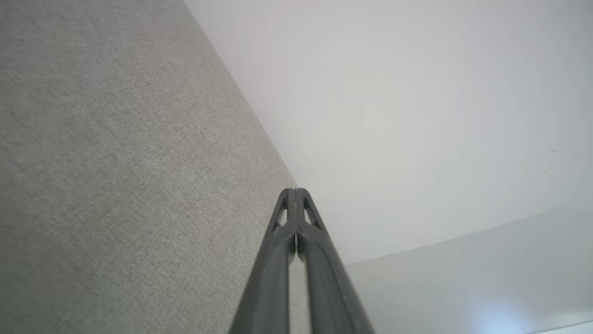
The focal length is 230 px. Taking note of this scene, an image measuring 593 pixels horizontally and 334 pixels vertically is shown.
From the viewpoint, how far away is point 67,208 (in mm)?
130

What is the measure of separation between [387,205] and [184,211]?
2.210 ft

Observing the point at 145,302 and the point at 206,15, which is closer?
the point at 145,302

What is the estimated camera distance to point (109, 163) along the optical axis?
0.527ft

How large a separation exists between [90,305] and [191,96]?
21.6 centimetres

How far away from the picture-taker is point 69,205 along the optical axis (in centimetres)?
13.2

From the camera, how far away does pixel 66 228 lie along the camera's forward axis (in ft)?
0.416

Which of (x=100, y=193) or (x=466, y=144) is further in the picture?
(x=466, y=144)

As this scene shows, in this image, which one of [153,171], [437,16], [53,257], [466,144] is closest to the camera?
[53,257]

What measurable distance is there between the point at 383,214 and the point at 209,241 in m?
0.673

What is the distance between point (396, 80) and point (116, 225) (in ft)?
1.868

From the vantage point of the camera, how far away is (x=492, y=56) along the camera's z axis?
0.474 metres

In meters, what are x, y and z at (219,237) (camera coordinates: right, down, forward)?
(-0.072, 0.078, 0.220)

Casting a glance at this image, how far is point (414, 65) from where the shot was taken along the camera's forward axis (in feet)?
1.678

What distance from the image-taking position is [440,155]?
2.013ft

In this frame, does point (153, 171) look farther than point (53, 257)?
Yes

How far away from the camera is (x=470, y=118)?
1.797 ft

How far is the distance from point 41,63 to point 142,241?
0.139m

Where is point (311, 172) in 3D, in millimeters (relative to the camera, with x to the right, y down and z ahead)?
(52, 48, 701)

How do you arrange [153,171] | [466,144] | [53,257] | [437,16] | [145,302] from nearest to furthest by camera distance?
[53,257] < [145,302] < [153,171] < [437,16] < [466,144]

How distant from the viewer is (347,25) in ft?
1.607

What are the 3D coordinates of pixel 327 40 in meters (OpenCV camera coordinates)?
(0.075, -0.261, 0.511)

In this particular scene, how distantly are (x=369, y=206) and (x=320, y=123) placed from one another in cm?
33.1
